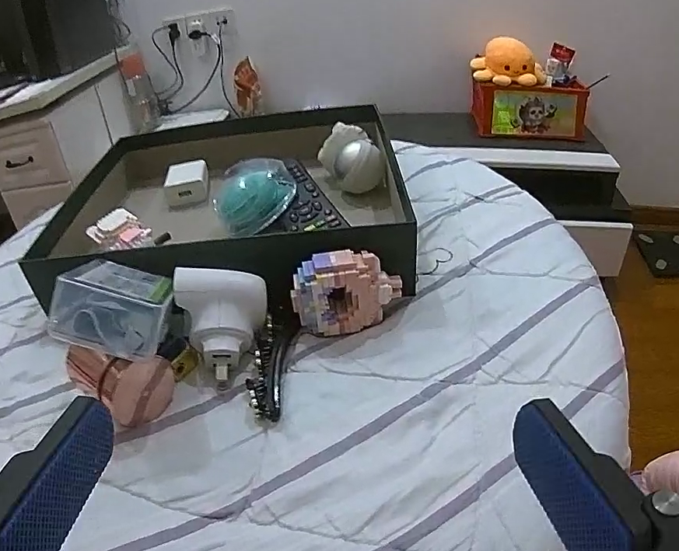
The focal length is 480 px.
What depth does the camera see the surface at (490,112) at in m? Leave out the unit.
1.24
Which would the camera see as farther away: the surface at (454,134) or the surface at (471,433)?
surface at (454,134)
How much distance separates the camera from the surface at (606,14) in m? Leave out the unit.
1.18
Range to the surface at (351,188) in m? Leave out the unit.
0.42
